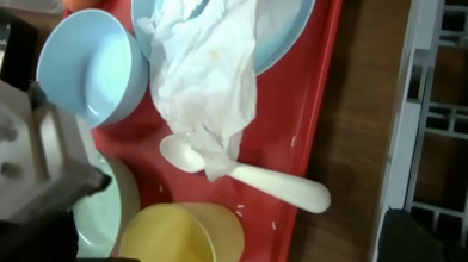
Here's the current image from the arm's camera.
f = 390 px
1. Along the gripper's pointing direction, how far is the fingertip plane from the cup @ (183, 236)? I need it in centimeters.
Looks like 17.1 cm.
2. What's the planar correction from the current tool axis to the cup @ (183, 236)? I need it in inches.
Shift 1.4 in to the left and 7.1 in down.
